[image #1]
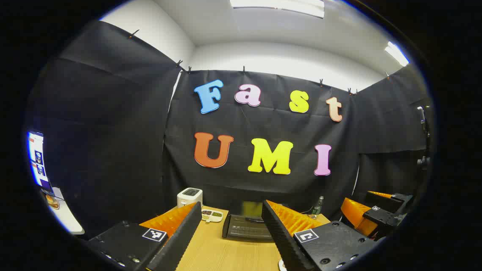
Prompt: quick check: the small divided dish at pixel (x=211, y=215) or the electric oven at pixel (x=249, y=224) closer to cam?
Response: Should be the electric oven.

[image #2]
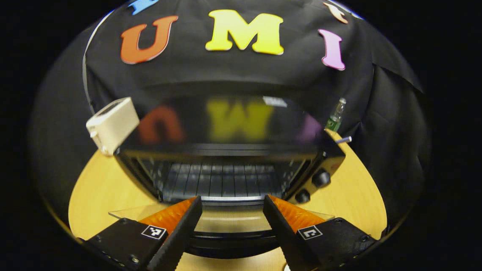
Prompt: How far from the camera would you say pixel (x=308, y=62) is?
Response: 49.5cm, roughly.

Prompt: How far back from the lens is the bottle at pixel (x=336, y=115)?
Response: That's 42.5cm.

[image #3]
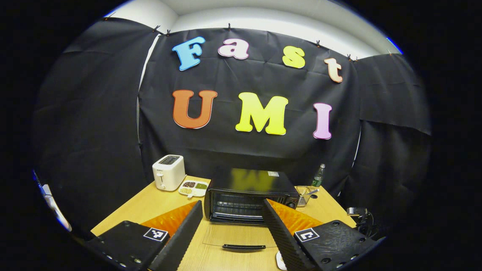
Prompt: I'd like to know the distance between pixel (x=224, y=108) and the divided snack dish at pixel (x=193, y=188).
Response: My estimate is 56.7cm.

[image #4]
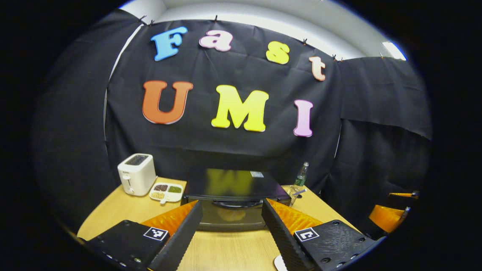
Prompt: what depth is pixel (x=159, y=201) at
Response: Around 41.9cm.

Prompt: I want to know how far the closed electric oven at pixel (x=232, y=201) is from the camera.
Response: That's 31.4cm.

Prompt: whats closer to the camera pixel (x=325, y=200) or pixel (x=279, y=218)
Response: I'd say pixel (x=279, y=218).

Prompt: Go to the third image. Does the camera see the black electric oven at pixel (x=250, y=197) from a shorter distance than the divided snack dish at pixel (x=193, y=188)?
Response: Yes.

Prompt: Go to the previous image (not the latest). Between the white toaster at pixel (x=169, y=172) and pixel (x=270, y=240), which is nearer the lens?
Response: Pixel (x=270, y=240), it seems.

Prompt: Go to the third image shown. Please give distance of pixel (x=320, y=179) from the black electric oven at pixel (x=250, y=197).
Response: Best guess: 51.2cm.

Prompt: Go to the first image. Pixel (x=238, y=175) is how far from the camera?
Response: About 96.8cm from the camera.

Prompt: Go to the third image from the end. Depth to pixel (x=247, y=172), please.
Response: It's roughly 27.9cm from the lens.

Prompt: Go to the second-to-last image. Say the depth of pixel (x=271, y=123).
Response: It's roughly 87.7cm from the lens.

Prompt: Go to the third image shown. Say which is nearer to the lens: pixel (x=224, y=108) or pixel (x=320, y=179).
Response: Closer: pixel (x=320, y=179)

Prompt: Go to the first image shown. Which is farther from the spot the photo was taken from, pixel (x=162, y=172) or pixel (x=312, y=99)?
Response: Pixel (x=312, y=99) is further.

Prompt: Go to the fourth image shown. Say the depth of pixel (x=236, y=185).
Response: The camera is 39.7cm from pixel (x=236, y=185).

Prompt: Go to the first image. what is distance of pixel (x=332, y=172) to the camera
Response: It's about 89.6cm away.

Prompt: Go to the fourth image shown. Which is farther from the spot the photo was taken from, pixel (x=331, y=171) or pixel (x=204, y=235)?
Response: Pixel (x=331, y=171) is deeper.

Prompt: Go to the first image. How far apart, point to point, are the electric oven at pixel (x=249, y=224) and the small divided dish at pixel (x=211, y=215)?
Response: They're about 33.1cm apart.

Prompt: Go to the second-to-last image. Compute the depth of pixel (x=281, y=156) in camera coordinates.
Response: The camera is 87.1cm from pixel (x=281, y=156).

